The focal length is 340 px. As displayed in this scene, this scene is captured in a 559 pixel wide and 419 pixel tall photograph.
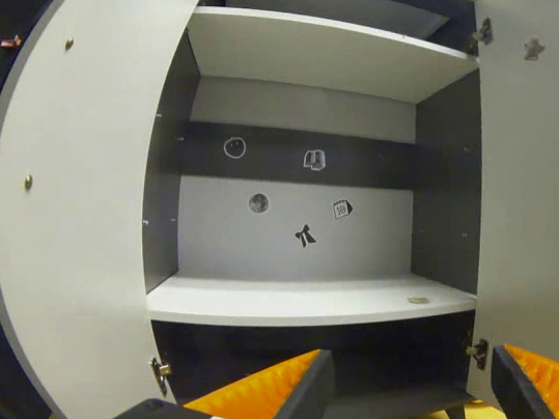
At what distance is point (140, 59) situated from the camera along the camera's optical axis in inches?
11.23

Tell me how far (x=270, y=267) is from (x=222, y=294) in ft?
0.594

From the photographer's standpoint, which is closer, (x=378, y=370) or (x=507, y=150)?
(x=507, y=150)

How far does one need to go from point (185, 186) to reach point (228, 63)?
0.276 metres

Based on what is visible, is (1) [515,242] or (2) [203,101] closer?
(1) [515,242]

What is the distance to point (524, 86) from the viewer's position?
32.4cm

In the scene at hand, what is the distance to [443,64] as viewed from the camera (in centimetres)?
47.4

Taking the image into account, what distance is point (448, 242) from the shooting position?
1.748 ft

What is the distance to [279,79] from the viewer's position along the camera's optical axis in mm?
647

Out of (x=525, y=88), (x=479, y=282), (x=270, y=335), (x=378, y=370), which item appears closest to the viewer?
(x=525, y=88)

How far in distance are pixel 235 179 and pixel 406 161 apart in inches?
14.41

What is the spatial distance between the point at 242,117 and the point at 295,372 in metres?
0.608

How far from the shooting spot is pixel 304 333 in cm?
65.5

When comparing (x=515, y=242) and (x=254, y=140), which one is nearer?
(x=515, y=242)

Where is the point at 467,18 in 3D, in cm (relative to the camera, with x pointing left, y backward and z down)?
(-31.9, -46.1, -42.6)

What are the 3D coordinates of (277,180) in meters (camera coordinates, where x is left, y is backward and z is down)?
(0.005, -0.661, -0.063)

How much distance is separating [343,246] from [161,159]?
0.403 meters

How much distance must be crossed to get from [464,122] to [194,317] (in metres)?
0.542

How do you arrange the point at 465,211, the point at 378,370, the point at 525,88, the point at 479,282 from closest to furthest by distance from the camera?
the point at 525,88 < the point at 479,282 < the point at 465,211 < the point at 378,370

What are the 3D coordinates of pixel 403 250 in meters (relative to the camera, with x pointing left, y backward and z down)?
(-0.267, -0.681, 0.104)

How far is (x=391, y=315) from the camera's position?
41.1cm

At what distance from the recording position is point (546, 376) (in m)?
0.080

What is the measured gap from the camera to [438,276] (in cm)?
56.4
